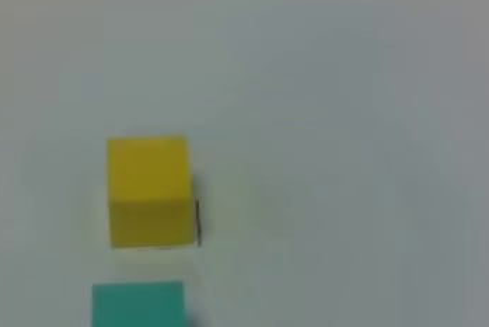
To grasp the yellow cube, what opening width is needed? Answer: 4.0cm
